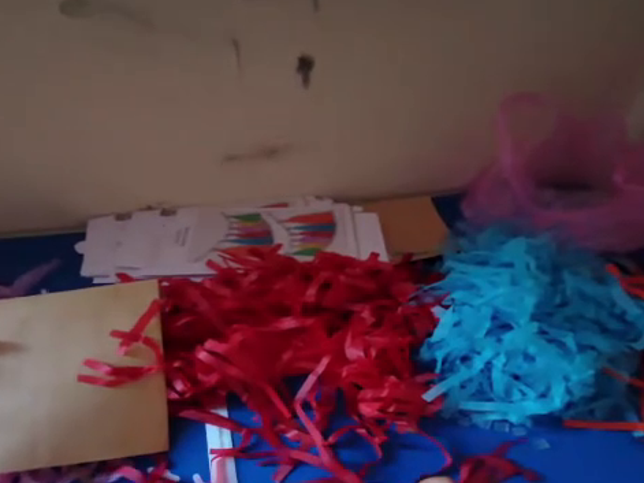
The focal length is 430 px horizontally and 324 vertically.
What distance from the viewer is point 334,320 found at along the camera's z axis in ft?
1.435

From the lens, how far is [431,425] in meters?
0.360

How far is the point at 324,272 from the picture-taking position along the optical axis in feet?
1.474

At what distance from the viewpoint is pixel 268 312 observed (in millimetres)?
441

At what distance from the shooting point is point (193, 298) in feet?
1.453

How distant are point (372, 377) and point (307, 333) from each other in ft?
0.293

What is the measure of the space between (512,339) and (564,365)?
0.173ft

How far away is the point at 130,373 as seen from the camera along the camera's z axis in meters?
0.362

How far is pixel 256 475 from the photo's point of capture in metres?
0.317

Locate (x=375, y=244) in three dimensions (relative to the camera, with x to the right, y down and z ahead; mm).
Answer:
(66, 8, 555)

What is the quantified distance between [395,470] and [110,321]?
32.7 centimetres

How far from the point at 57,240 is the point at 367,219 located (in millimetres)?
405

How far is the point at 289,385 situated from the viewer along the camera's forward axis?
1.307ft

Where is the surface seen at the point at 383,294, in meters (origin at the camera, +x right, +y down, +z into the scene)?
(0.065, 0.075, 0.462)

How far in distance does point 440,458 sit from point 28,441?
0.346 metres

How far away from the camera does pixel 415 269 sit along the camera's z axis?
0.488 m

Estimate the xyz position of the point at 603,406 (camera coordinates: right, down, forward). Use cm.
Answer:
(27.1, 20.4, 37.2)
